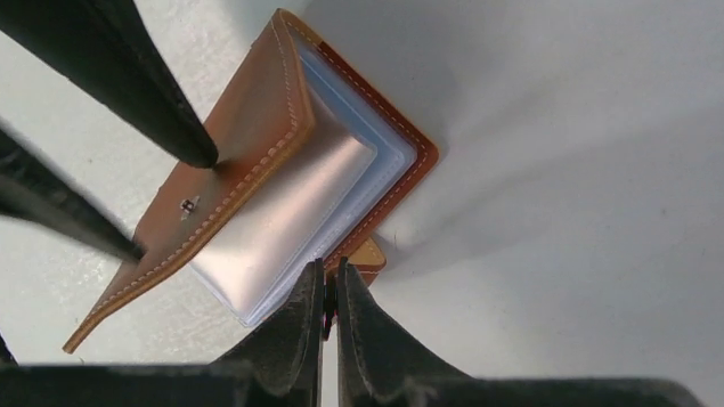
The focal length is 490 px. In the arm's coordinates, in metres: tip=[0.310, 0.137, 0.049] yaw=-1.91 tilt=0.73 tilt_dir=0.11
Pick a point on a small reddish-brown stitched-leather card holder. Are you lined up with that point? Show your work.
Small reddish-brown stitched-leather card holder: pixel (326, 156)
Where the gripper would land if it went straight down: (367, 239)
Offset right in the picture: about -0.007 m
Offset up in the picture: about 0.034 m
Picture right, in the arm's axes = (cos(yaw), sin(yaw)) = (cos(-1.91), sin(-1.91)) = (-0.333, -0.943)
Picture up, in the arm's axes = (-sin(yaw), cos(yaw)) = (0.943, -0.333)
Move = offset right * picture right + offset up * picture up = -0.007 * (-0.333, -0.943) + 0.034 * (0.943, -0.333) = (0.034, -0.005) m
Goal = tip + move = (0.310, 0.137) + (0.034, -0.005) = (0.344, 0.132) m
Distance to move = sqrt(0.034^2 + (-0.005)^2) = 0.034 m
Lined up (within 0.02 m)? 0.034 >= 0.02, so no
